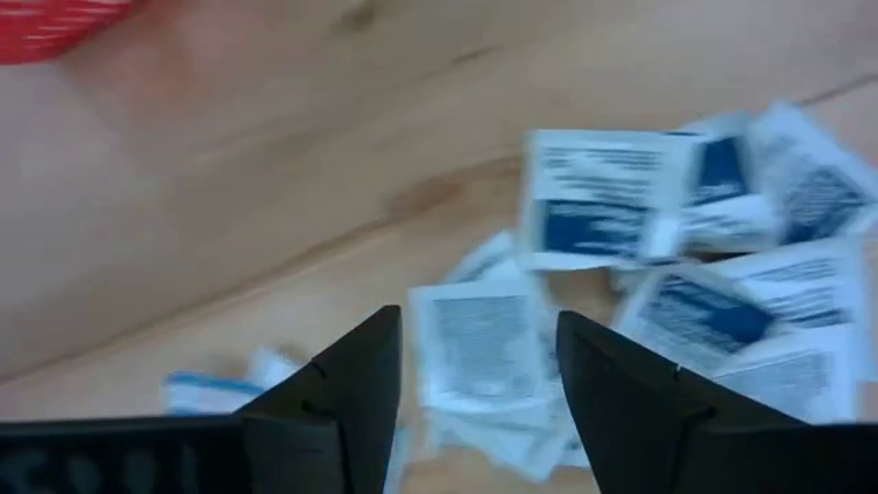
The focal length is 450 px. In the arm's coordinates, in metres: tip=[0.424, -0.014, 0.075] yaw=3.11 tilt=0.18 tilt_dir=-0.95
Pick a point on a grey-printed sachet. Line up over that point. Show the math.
Grey-printed sachet: pixel (472, 342)
Where the gripper would land: (487, 279)
Gap right in the picture ≈ -0.005 m
Gap up in the picture ≈ -0.022 m
Picture right, in the arm's axes = (cos(yaw), sin(yaw)) = (cos(3.11), sin(3.11)) = (-1.000, 0.032)
Picture up, in the arm's axes = (-sin(yaw), cos(yaw)) = (-0.032, -1.000)
Move = gap right * picture right + gap up * picture up = -0.005 * (-1.000, 0.032) + (-0.022) * (-0.032, -1.000) = (0.006, 0.022) m
New position = tip + move = (0.424, -0.014) + (0.006, 0.022) = (0.430, 0.008) m
Distance to move = sqrt(0.006^2 + 0.022^2) = 0.023 m
Already lined up (within 0.02 m)? 0.023 >= 0.02, so no
